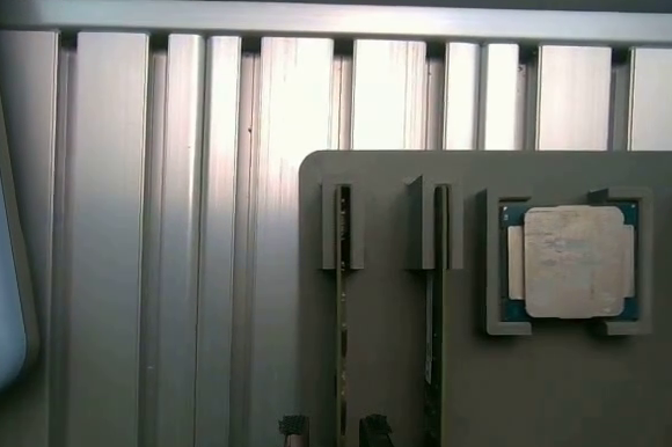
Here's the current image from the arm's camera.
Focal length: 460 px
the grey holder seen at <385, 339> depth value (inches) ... 7.4
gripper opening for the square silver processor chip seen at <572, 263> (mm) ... 43
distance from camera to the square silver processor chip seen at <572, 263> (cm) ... 17.4
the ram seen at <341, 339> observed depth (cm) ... 16.9
